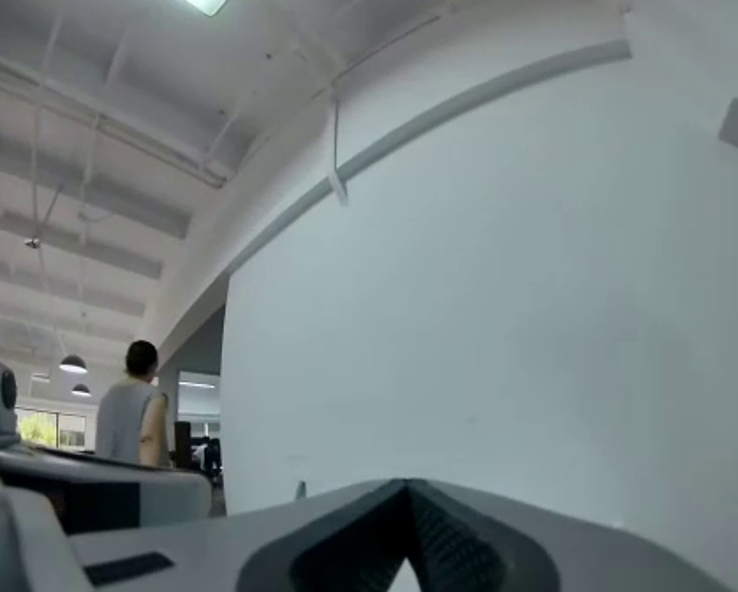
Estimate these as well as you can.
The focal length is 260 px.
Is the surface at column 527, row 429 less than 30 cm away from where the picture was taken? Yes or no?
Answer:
no
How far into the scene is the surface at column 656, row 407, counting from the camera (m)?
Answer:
0.280
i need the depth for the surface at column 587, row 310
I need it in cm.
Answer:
42.5
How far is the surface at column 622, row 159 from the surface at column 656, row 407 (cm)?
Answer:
58.3
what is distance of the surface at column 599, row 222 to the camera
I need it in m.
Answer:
0.458
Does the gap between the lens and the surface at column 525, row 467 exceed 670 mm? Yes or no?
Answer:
no
